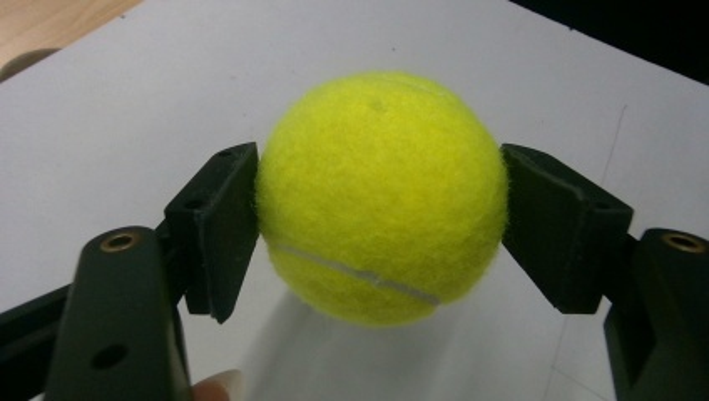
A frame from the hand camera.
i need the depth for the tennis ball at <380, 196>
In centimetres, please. Roughly 8.4 cm.
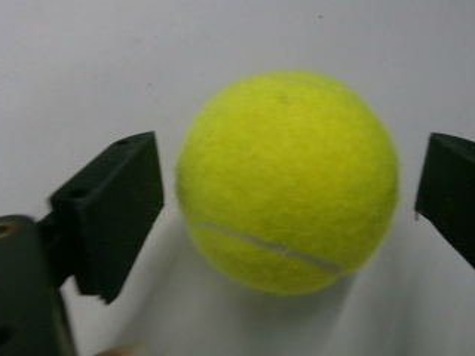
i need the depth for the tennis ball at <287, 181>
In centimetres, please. Roughly 7.1 cm.
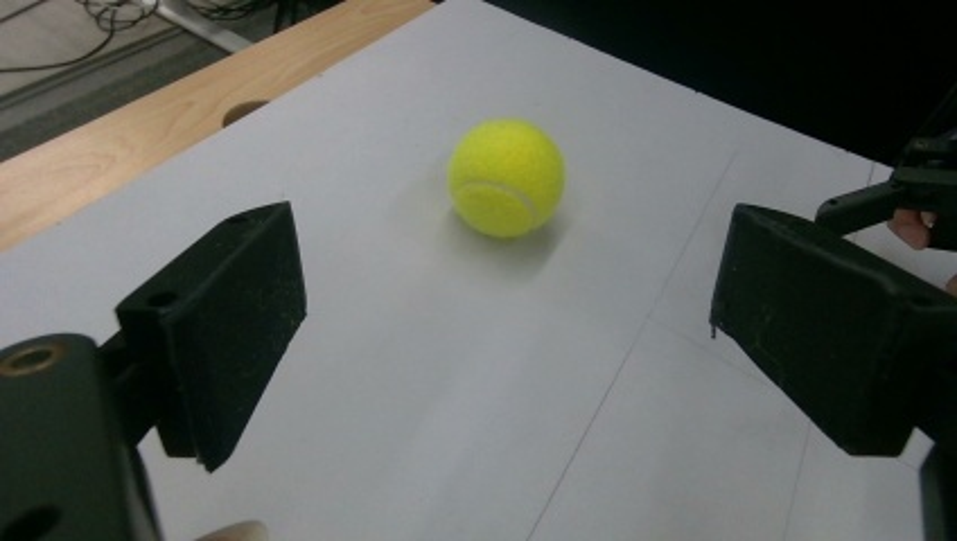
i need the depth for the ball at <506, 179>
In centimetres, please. Roughly 25.2 cm.
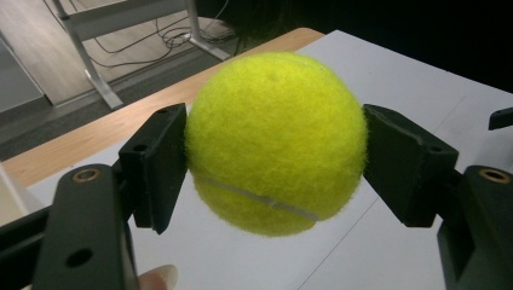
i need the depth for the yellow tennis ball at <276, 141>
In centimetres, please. Roughly 8.5 cm.
